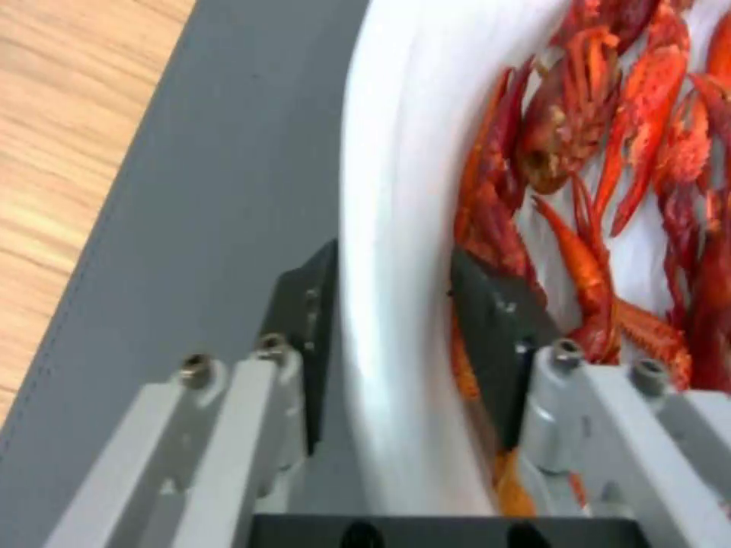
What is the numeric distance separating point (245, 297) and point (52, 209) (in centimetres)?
8.1

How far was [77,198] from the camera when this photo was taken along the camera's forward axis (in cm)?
15.0

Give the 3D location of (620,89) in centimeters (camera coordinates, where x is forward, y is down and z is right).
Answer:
(15.8, -6.0, 10.8)

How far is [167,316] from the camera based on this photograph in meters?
0.145

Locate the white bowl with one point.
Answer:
[397, 290]

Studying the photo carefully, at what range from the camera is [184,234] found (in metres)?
0.154

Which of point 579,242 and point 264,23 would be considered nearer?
point 579,242

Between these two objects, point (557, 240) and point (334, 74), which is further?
point (334, 74)

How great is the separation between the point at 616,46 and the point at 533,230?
6.9cm

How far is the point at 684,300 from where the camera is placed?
0.503 ft

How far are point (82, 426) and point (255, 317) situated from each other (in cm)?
6.6

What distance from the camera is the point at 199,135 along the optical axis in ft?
0.542

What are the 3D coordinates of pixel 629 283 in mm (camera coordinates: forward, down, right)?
(159, 2, 113)

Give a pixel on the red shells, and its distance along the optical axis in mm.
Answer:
[609,175], 156 mm

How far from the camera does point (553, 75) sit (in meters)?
0.155

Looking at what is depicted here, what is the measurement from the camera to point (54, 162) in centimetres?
15.2

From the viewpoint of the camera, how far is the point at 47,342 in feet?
0.445

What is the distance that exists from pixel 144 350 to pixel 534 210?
0.535 feet
